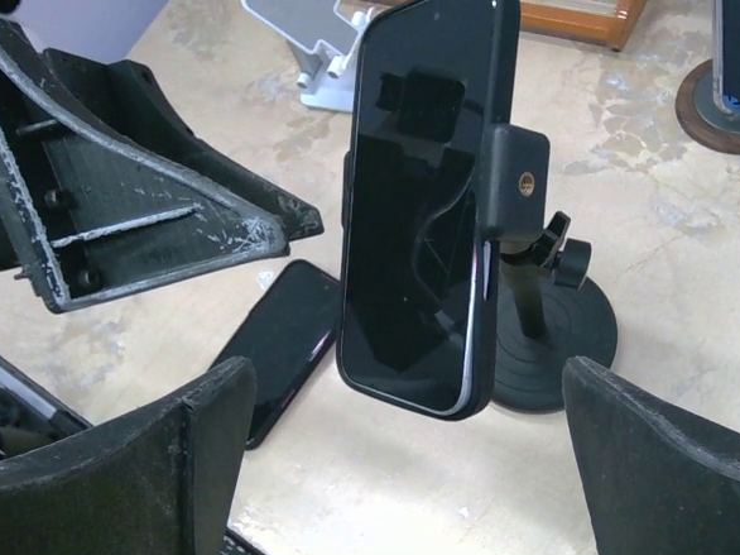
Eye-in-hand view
Turned upside down, would this picture show the phone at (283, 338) on the gripper's left?
No.
To come at the phone from its side facing the gripper, should you approach it from its left or right, in the camera's view?
Right.
